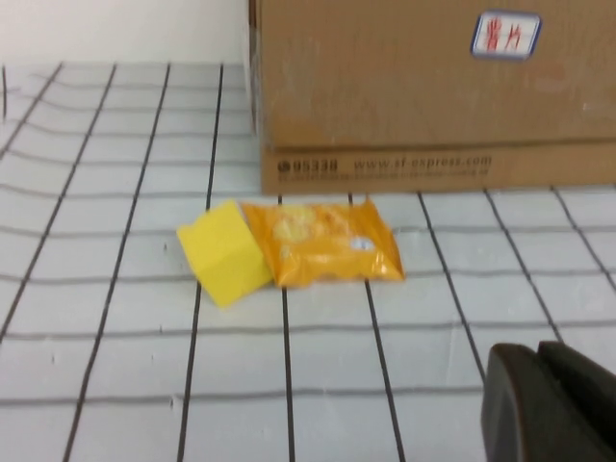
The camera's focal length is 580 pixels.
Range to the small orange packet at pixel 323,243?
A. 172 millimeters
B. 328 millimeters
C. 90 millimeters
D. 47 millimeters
B

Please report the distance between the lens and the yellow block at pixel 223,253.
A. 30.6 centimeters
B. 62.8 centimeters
A

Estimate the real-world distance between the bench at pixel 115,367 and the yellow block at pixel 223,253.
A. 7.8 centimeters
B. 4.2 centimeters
A

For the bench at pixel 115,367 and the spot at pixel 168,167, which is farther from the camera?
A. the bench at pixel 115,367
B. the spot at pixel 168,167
B

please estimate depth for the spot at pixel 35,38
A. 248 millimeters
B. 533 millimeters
B

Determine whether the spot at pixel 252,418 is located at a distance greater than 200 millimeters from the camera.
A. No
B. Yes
B

